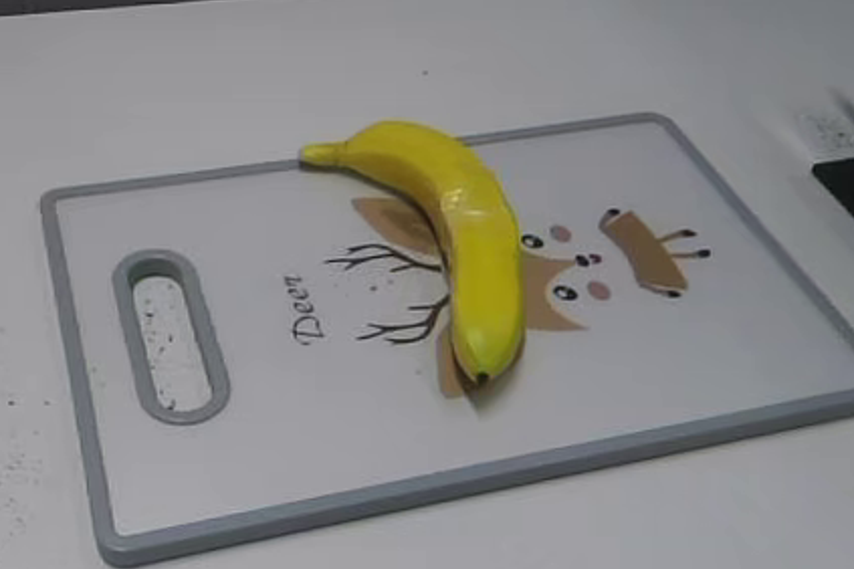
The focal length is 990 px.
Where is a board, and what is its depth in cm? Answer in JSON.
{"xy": [259, 503], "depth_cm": 40.7}
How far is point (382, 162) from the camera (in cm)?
52.1
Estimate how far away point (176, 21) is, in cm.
63.8
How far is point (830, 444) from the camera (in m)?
0.449
